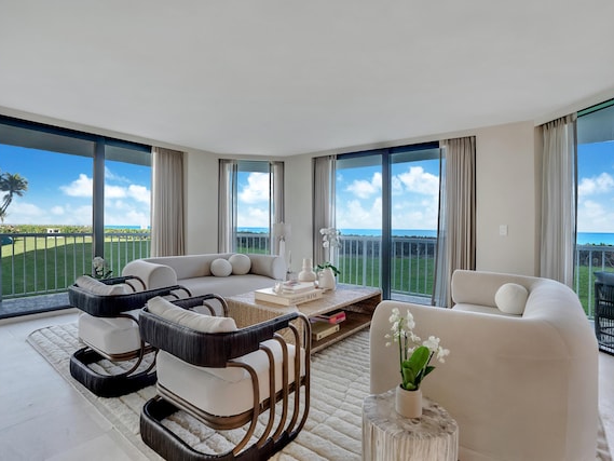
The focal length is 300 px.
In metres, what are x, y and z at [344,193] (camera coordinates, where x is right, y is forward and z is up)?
(0.68, 5.51, 0.66)

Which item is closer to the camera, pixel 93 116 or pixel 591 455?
pixel 591 455

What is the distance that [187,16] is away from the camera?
1.85 meters

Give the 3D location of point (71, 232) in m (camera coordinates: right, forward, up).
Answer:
(-3.73, 4.74, -0.03)

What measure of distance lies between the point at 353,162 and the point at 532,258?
2.99 m

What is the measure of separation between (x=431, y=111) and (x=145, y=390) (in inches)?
150

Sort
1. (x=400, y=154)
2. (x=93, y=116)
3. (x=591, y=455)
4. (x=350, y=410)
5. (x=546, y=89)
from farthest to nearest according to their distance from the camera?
1. (x=400, y=154)
2. (x=93, y=116)
3. (x=546, y=89)
4. (x=350, y=410)
5. (x=591, y=455)

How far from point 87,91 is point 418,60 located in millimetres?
3044

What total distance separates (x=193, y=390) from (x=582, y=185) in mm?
4343

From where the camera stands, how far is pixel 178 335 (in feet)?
4.40

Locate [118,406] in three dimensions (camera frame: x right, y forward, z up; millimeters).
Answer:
(-1216, 1932, -1131)

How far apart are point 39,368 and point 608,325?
5.26m

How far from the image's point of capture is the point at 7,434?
5.49 feet

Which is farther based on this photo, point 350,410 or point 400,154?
point 400,154

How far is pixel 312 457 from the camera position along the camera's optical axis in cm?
152

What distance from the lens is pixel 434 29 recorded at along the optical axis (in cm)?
199

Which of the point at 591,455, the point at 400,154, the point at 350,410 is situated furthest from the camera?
the point at 400,154

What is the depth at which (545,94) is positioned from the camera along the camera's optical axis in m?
3.02

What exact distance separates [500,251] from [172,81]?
4.22 m

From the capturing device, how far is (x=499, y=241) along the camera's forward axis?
13.0ft

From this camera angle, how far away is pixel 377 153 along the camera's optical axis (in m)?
5.02

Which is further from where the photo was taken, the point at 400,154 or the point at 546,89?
the point at 400,154

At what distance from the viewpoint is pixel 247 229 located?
602 cm
